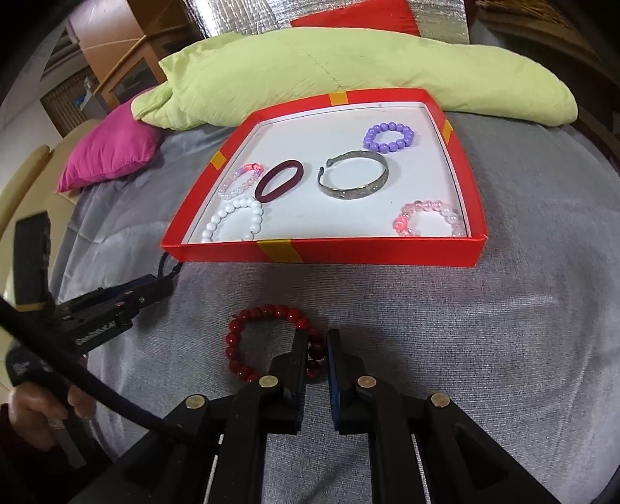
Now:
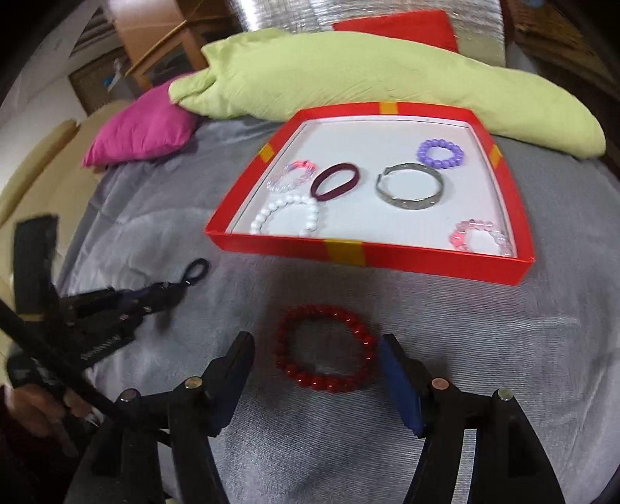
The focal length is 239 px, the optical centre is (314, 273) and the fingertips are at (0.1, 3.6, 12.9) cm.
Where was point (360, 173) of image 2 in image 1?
[304, 169]
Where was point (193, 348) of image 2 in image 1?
[159, 357]
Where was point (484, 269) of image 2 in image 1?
[431, 253]
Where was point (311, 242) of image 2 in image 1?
[247, 245]
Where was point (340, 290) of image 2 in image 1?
[283, 289]
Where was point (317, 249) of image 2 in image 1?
[255, 250]
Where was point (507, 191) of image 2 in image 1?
[460, 167]
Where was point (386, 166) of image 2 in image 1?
[329, 158]
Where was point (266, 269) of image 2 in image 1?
[215, 275]
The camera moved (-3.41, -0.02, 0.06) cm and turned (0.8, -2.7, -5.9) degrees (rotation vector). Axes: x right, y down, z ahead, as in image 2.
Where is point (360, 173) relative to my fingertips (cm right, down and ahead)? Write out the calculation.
Match in image 1: (304, 169)
Lens distortion: too large to triangulate
Depth by eye: about 22.0 cm
Right of the camera: about 4.7 cm
Down from the camera: about -9.9 cm
Offset = (right, down, depth) - fingertips = (4.7, -9.9, 22.0) - (0.1, 3.6, 12.9) = (4.6, -13.5, 9.1) cm
Is that point where the fingertips would close? no
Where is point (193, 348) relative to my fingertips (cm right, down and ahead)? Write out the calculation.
Match in image 1: (159, 357)
Lens distortion: too large to triangulate
Depth by eye: about 16.7 cm
Right of the camera: about -9.6 cm
Down from the camera: about 6.0 cm
Offset = (right, down, depth) - fingertips = (-9.6, 6.0, 16.7) - (0.1, 3.6, 12.9) = (-9.7, 2.4, 3.8) cm
Is that point where the fingertips would close? no
